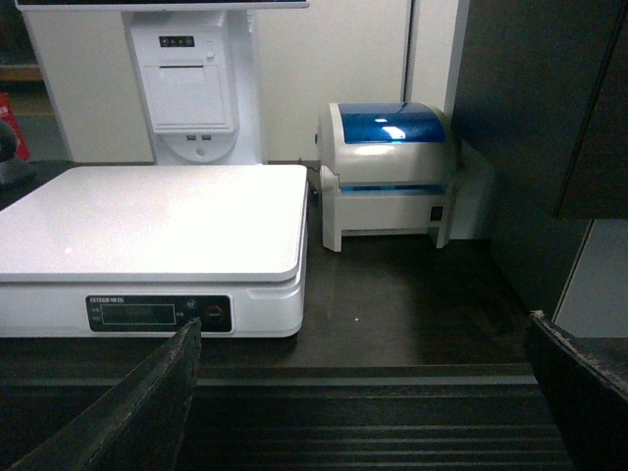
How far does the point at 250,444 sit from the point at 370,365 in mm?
152

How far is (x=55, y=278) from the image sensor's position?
0.344 metres

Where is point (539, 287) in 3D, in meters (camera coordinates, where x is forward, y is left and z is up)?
(0.402, -0.226, -0.046)

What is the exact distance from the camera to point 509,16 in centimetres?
32.6

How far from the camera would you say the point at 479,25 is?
1.289 feet

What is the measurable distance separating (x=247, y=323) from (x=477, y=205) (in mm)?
342

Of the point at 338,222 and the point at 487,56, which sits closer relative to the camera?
the point at 487,56

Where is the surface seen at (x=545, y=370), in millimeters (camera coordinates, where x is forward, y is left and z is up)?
(89, -52, -29)

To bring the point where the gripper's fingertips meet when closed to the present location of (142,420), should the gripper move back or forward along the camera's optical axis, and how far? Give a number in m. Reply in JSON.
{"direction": "back", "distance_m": 0.029}

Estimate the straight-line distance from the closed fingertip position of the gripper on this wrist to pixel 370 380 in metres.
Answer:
0.299

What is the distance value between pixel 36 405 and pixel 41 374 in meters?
0.037

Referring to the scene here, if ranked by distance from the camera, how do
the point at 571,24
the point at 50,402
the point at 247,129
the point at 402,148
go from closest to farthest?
the point at 571,24 → the point at 50,402 → the point at 402,148 → the point at 247,129

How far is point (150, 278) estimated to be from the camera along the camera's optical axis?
1.124ft

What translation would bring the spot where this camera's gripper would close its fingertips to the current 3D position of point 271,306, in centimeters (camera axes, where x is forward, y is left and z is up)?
(25.7, 5.3, -3.5)

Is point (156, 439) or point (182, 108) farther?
point (182, 108)

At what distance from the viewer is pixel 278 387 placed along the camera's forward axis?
0.372 metres

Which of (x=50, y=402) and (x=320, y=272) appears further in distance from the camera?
(x=320, y=272)

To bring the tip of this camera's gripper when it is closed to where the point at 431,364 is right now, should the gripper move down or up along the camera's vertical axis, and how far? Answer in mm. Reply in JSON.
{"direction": "down", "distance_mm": 92}

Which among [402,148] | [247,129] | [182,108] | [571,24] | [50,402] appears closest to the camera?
[571,24]

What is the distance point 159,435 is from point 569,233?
36.8cm

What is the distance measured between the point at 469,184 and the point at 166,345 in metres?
0.483

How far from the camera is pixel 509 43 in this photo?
1.070ft

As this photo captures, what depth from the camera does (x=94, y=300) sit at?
35.1cm

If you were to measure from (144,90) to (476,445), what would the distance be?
2.051 ft

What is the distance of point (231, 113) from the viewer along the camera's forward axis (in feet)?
1.933

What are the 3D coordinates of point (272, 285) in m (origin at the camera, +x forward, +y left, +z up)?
(0.355, 0.042, -0.038)

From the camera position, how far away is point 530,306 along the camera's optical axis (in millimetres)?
428
